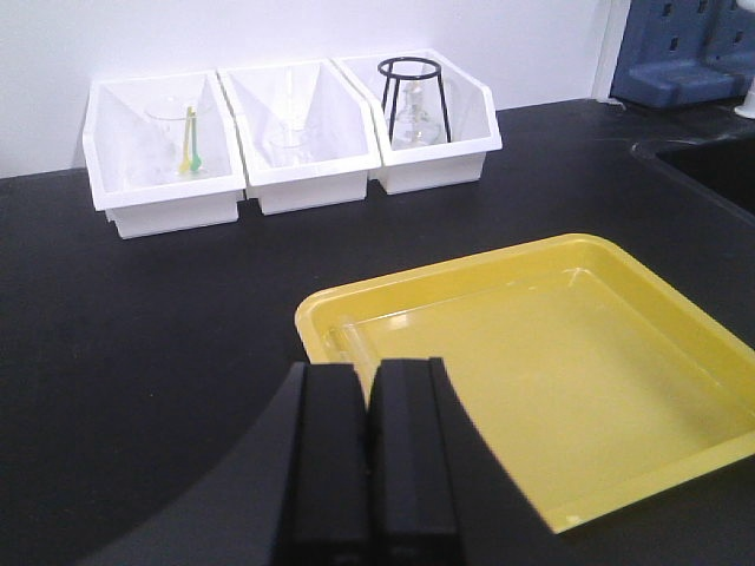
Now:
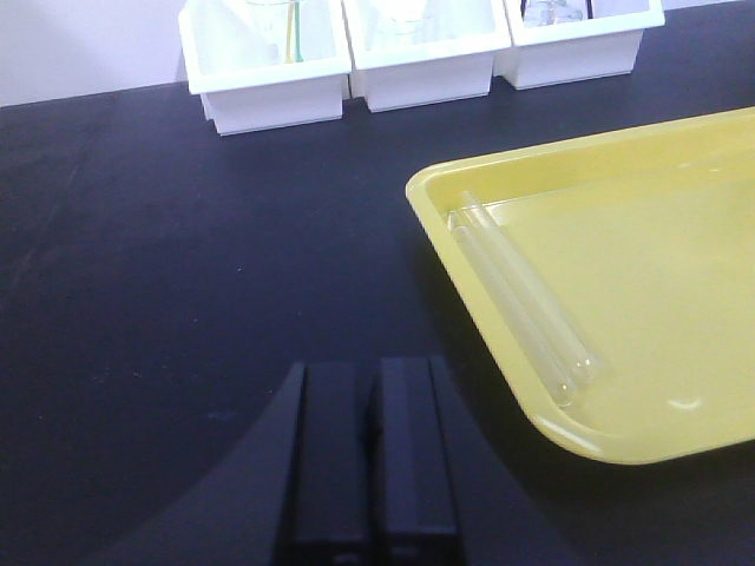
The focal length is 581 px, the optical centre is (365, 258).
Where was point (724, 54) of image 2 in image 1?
[552, 162]
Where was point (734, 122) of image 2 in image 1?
[545, 250]
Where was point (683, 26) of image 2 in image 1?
[522, 129]
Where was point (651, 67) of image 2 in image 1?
[496, 174]
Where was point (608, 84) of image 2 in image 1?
[460, 191]
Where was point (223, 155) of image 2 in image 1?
[127, 263]
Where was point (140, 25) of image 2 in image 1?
[37, 120]
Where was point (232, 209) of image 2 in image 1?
[140, 326]
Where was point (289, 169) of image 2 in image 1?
[191, 279]
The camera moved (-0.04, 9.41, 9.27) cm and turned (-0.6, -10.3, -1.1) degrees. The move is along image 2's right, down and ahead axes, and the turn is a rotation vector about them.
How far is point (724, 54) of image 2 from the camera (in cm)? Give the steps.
Match in image 1: (552, 162)
Lens distortion: small
Corrected for the turn = (552, 162) rotated by (0.6, 10.3, 1.1) degrees = (678, 153)
Parallax in y = 153 − 54 = 99 px
Pixels from centre = 153 − 258 = -105 px
Depth = (focal length × move down − pixels from centre × move ahead) ÷ parallax = (581 × 9.41 − (-105) × 9.27) ÷ 99 = (5467.21 − (-973.35)) ÷ 99 = 6440.56 ÷ 99 = 65.1 cm
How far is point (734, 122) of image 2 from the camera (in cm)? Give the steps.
Match in image 1: (545, 250)
Lens distortion: small
Corrected for the turn = (545, 250) rotated by (0.6, 10.3, 1.1) degrees = (668, 248)
Parallax in y = 248 − 122 = 126 px
Pixels from centre = 248 − 258 = -10 px
Depth = (focal length × move down − pixels from centre × move ahead) ÷ parallax = (581 × 9.41 − (-10) × 9.27) ÷ 126 = (5467.21 − (-92.7)) ÷ 126 = 5559.91 ÷ 126 = 44.1 cm
